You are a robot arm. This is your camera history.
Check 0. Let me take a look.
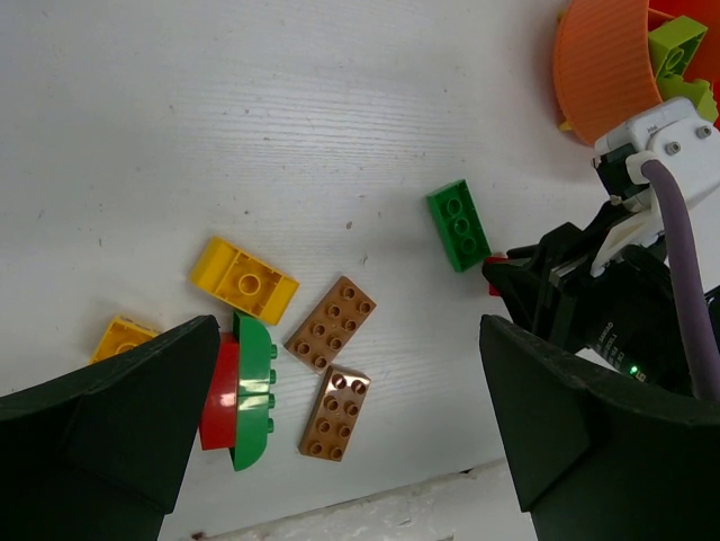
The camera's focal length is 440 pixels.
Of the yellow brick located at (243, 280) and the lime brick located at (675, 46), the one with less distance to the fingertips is the yellow brick.
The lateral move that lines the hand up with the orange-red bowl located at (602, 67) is 174 mm to the right.
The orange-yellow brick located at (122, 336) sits 157 mm from the gripper's fingertips.
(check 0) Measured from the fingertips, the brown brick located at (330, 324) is 153 mm away.
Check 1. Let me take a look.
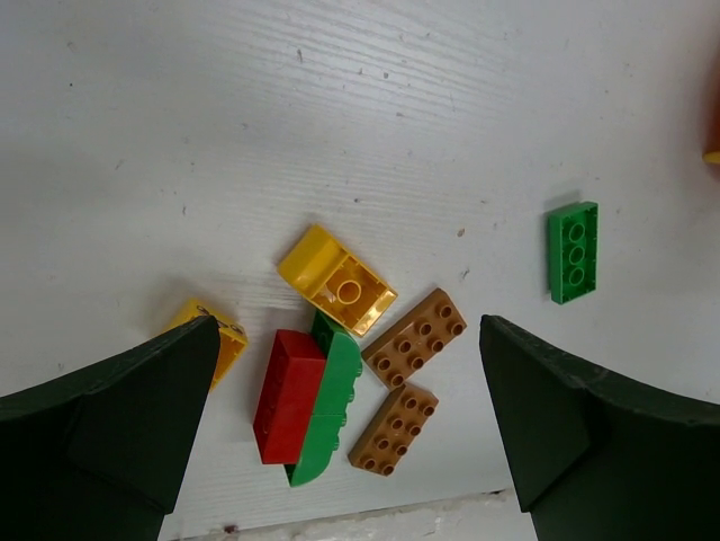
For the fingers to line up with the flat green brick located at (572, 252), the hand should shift 147 mm to the right.
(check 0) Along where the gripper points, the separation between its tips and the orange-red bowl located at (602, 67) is 222 mm.
